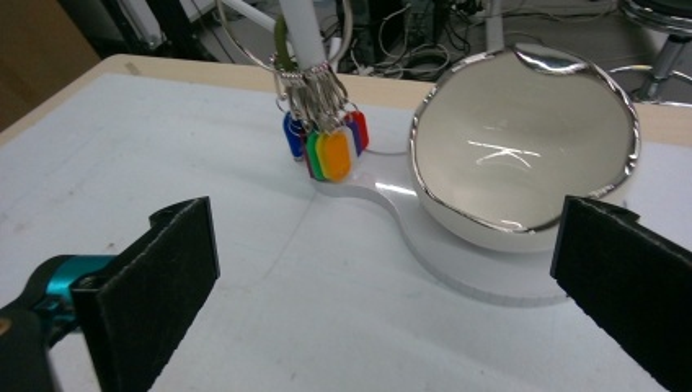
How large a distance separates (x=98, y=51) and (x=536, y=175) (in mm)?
2642

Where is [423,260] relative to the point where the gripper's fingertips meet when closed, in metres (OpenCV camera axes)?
(0.048, 0.041, 0.148)

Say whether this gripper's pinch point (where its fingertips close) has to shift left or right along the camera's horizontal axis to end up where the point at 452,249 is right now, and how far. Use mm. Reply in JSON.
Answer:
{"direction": "right", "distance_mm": 68}

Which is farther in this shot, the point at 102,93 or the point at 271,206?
the point at 102,93

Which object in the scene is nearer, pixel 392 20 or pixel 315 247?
pixel 315 247

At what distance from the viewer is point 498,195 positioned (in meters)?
0.258

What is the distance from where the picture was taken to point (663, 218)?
0.843 feet

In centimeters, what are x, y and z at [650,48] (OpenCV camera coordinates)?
(113.4, -54.9, 131.4)

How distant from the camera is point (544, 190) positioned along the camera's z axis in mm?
242

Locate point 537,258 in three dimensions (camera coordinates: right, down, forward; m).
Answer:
(0.131, 0.043, 0.240)

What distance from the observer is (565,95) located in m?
0.224

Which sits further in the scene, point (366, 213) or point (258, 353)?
point (366, 213)

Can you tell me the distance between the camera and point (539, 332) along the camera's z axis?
22.4 centimetres

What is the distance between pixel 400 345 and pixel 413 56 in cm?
151.3

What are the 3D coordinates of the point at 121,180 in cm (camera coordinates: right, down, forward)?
(-24.9, -1.7, 39.1)

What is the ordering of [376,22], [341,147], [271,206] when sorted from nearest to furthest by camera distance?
[341,147], [271,206], [376,22]

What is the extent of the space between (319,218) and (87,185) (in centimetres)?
28.3

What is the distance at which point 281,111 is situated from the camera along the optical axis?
1.376 feet

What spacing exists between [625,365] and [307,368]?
192 mm

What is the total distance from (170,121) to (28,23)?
5.406 feet

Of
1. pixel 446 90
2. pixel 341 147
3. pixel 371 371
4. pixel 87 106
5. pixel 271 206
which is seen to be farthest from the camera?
pixel 87 106

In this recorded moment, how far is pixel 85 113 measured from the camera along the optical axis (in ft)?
1.639

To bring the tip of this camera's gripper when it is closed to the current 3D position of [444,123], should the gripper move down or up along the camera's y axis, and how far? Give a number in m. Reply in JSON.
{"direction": "up", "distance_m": 0.059}

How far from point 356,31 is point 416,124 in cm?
141.3

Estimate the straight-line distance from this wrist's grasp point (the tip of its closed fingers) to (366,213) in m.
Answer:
0.194

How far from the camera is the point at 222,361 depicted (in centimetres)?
24.6

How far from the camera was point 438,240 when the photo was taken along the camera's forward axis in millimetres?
262
